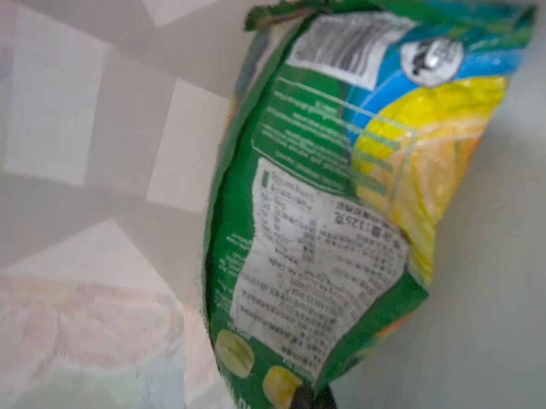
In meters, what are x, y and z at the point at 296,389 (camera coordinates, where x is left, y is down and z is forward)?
(-0.007, 0.050, 0.088)

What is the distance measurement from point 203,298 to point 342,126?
0.072 metres

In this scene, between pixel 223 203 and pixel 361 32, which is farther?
pixel 223 203

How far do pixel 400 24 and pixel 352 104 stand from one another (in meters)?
0.021

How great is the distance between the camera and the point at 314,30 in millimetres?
89

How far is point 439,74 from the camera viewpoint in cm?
6.9

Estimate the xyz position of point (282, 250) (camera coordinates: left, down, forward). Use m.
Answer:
(-0.004, 0.013, 0.096)

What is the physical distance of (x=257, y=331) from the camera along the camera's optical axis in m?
0.100

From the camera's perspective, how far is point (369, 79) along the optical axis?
0.077 m

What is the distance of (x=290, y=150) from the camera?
0.092 meters

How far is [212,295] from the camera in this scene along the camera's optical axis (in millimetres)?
108

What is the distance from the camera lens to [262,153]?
97mm

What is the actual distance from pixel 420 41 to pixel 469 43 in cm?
1.1

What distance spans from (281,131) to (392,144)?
0.032m

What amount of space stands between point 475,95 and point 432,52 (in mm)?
14

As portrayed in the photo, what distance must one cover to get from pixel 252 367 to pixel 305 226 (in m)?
0.046

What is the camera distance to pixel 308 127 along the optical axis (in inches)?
3.47

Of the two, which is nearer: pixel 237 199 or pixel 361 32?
pixel 361 32

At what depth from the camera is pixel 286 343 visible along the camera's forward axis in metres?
0.095

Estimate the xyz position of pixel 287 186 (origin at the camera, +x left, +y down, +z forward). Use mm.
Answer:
(-5, -5, 94)
